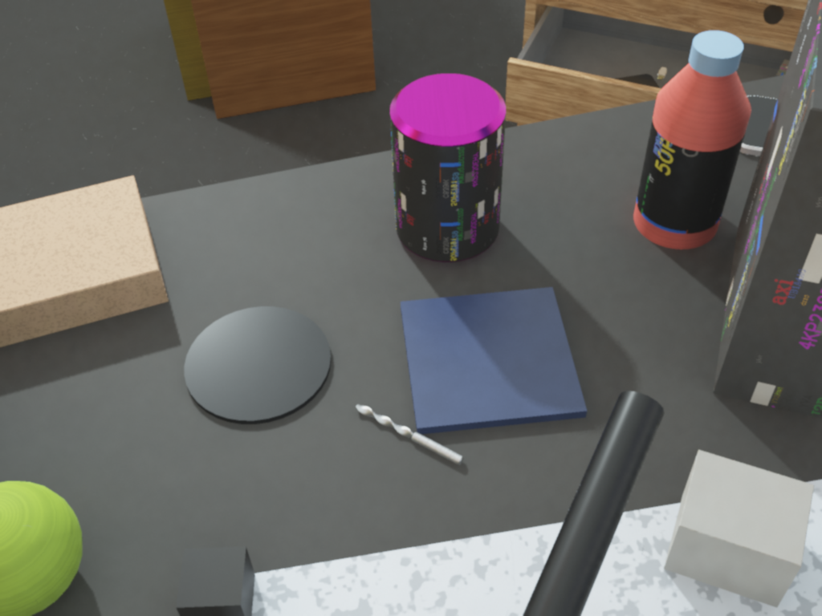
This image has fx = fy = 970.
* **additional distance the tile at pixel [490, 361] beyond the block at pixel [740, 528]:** 126 mm
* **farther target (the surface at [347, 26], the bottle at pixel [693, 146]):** the surface at [347, 26]
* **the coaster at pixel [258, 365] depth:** 612 mm
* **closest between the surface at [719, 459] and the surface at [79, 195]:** the surface at [719, 459]
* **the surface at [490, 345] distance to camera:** 614 mm
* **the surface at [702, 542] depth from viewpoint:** 484 mm
